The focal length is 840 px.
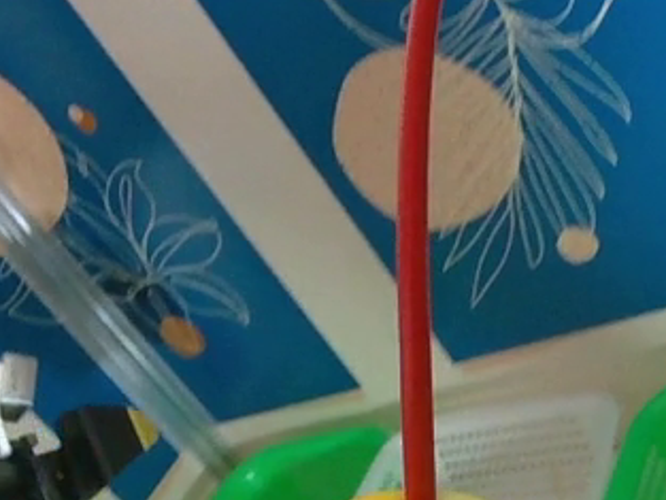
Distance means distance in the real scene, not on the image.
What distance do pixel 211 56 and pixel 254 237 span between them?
0.195 metres

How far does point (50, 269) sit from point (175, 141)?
0.884ft

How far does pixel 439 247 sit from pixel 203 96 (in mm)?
258

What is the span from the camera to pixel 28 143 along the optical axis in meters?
0.921

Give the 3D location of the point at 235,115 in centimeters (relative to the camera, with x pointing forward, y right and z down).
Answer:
(78.0, -8.8, -12.3)

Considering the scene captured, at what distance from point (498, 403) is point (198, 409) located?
408 millimetres

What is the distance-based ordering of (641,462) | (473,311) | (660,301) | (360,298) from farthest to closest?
(360,298) → (473,311) → (660,301) → (641,462)

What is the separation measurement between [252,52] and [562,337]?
383 millimetres

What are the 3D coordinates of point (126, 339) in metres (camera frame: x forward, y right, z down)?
(1.036, -0.246, 0.107)

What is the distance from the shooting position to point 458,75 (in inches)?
25.93

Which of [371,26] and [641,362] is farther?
[641,362]

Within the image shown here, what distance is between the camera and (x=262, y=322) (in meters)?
0.934

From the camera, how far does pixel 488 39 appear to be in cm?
63.0

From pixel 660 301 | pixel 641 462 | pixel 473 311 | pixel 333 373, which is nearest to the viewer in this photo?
pixel 641 462

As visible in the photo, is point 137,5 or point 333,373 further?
point 333,373

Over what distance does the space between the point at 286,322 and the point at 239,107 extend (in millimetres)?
257

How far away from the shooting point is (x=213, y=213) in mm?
867

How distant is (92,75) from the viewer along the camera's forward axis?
0.825m

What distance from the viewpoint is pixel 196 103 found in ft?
2.595

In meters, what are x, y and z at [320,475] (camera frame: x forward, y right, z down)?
(0.974, -0.013, 0.260)

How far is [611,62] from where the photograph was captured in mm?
597

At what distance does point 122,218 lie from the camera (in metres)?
0.927
